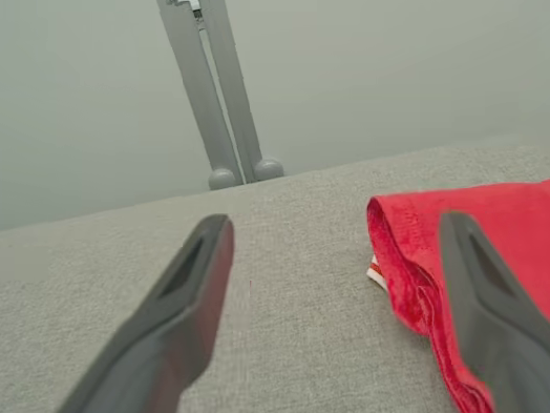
**How far is pixel x=459, y=78 from me, looking through this camera?
[A] 1239 mm [B] 373 mm [C] 2257 mm [D] 680 mm**
D

**How far is pixel x=202, y=400 from pixel x=360, y=207?
[A] 1827 mm [B] 836 mm [C] 383 mm [D] 175 mm**
D

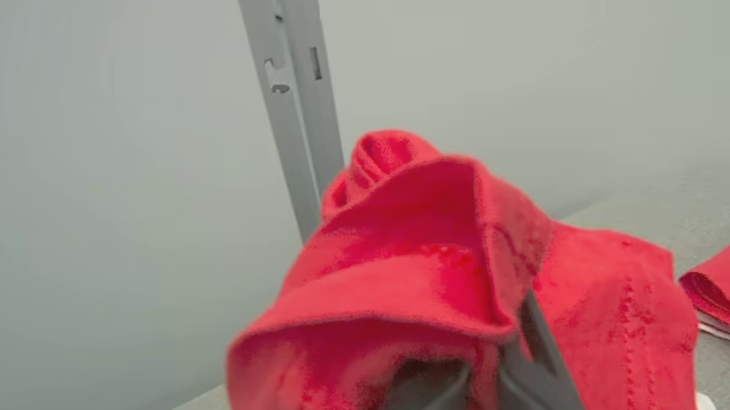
**How far is pixel x=568, y=80 from me, looking through this camera?
[A] 809 mm [B] 1185 mm**
A

**How far is pixel x=583, y=93 from pixel x=140, y=393?
[A] 1151 mm [B] 745 mm [C] 2746 mm [D] 1778 mm**
B

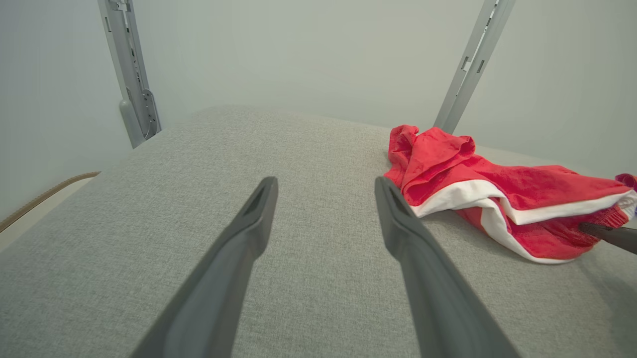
**How far is pixel x=335, y=261 from me, looking through this camera?
[A] 454 mm [B] 105 mm [C] 51 mm [D] 219 mm**
D

**How far is pixel x=367, y=201 from pixel x=486, y=73?
[A] 669 mm [B] 433 mm**
A

